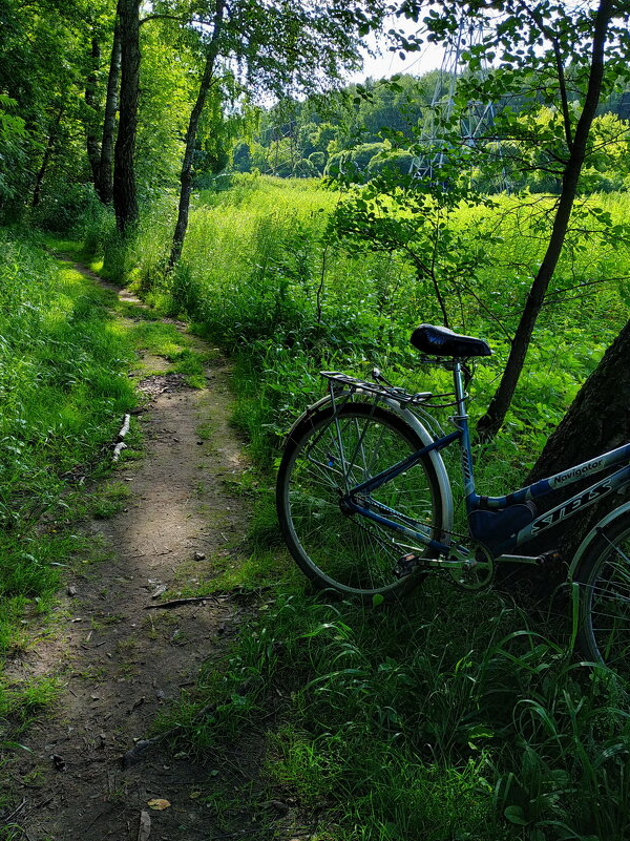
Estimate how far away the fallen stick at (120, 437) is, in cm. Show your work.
Edges: (129, 414), (115, 462)
Physical size ≈ 38.4 cm
Size in the image = sqrt((129 - 115)^2 + (462 - 414)^2) = 50 px
Focal length ≈ 600 px
Depth = focal length * physical size / size in the image = 600 * 38.4 / 50 = 460.8 cm
